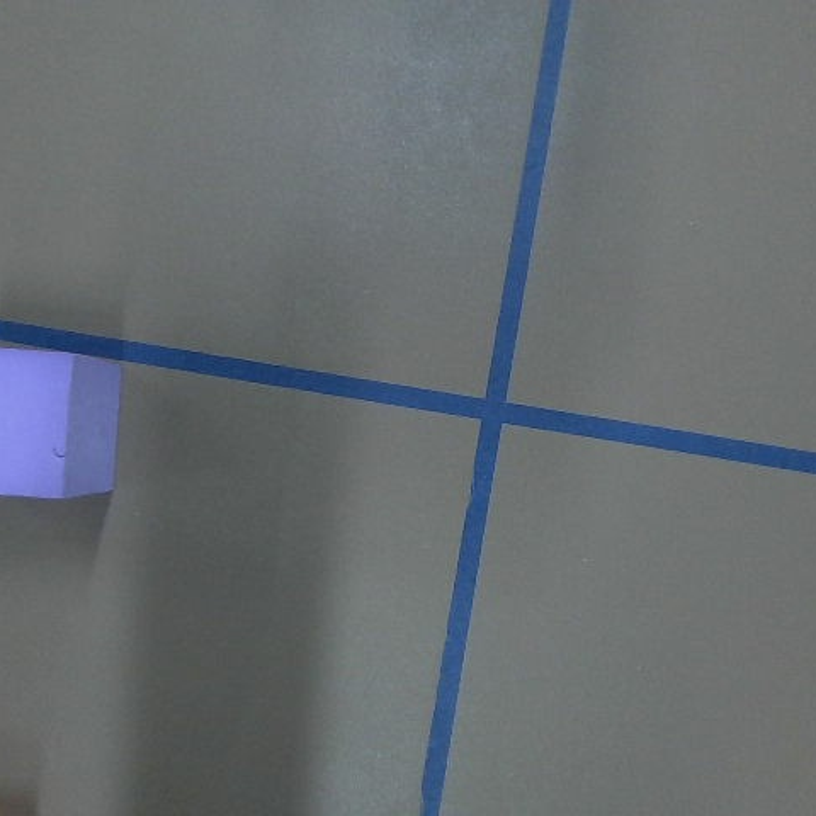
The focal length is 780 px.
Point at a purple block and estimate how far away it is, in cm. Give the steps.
Location: (17, 424)
Edges: (14, 496), (24, 350)
Span in the image = sqrt((24 - 14)^2 + (496 - 350)^2) = 146 px
Real span: about 6.0 cm
Distance from the camera = focal length * real span / span in the image = 780 * 6.0 / 146 = 32.1 cm
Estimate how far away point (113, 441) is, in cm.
37.6
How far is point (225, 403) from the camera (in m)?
0.379
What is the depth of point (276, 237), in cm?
38.2
